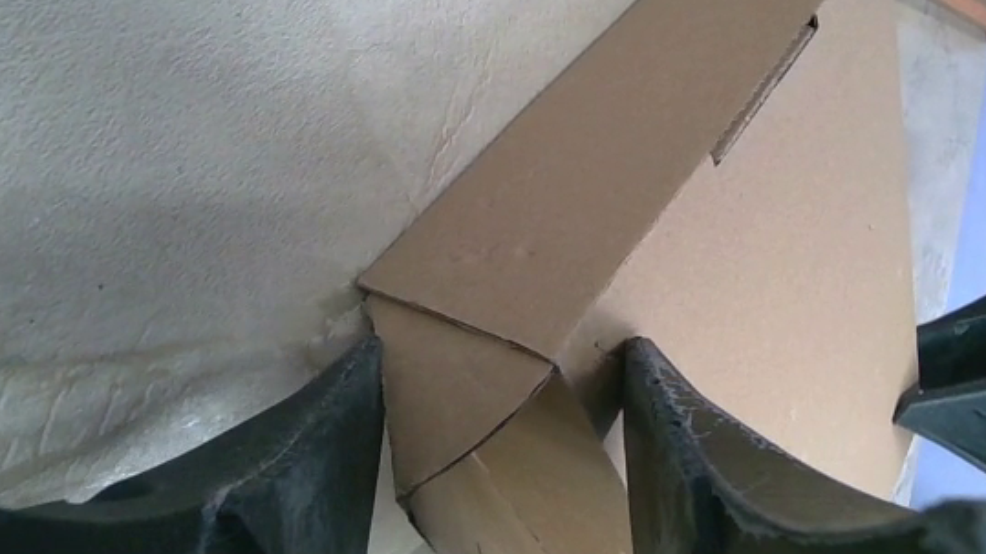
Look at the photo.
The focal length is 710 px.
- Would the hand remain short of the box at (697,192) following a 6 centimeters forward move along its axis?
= nope
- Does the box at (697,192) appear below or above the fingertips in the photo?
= above
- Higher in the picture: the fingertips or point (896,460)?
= the fingertips
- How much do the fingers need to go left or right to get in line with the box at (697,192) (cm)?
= 4.1 right
